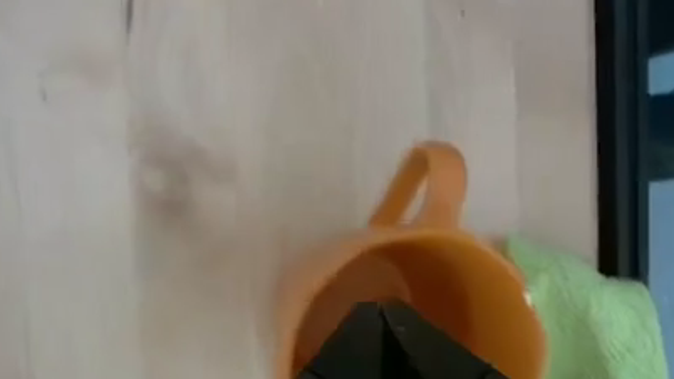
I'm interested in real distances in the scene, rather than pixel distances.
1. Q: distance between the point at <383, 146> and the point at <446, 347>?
18.7 cm
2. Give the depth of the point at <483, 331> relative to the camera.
18.4 cm
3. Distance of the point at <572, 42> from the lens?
29.3 cm
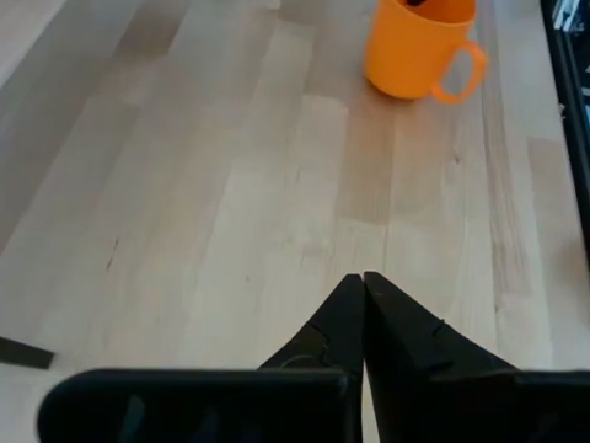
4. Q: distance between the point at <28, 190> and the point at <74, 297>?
10.1 cm
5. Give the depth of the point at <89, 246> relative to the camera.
30.7 cm
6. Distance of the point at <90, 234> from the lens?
31.2 cm
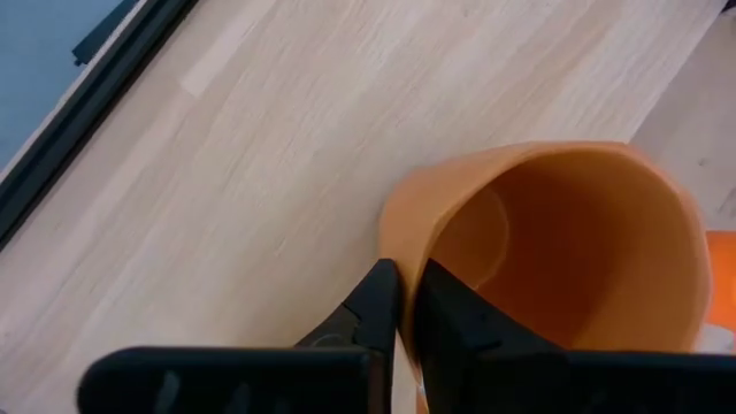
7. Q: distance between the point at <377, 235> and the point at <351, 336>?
12.7 cm
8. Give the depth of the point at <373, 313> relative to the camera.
7.0 cm
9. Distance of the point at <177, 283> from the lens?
17.6 cm
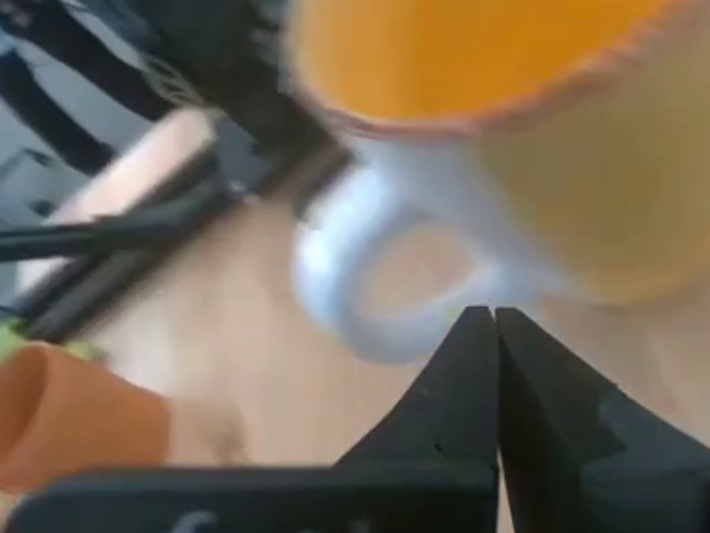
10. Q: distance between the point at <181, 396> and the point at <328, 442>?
14.5 cm
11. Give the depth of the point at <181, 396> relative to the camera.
48.4 cm
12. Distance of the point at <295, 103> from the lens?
50.0 cm
